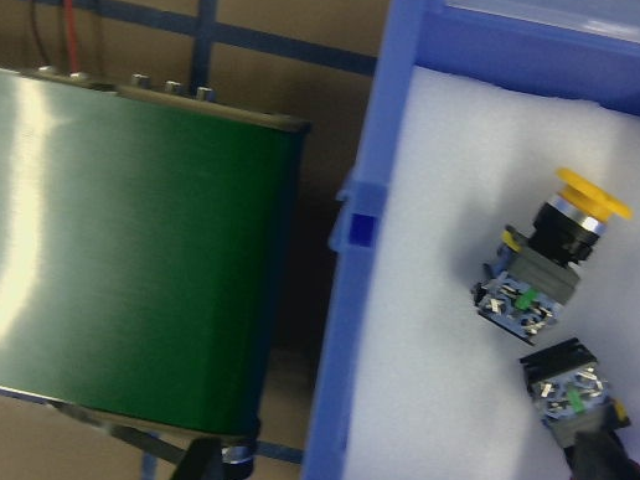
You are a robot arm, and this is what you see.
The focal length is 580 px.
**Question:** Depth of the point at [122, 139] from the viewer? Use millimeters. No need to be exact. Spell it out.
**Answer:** Two hundred fifty-three millimetres

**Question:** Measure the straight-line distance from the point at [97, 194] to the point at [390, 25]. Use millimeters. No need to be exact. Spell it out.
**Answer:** One hundred forty-five millimetres

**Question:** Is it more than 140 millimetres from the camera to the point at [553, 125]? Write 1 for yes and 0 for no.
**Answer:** 1

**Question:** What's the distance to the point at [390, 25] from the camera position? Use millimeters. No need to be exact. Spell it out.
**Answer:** Two hundred fifteen millimetres

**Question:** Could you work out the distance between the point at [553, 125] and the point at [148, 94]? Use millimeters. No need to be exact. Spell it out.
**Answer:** One hundred eighty-six millimetres

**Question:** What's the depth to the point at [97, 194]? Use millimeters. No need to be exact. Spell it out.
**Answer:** Two hundred sixty-one millimetres

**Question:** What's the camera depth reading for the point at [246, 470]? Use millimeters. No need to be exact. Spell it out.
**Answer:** Two hundred ninety-four millimetres

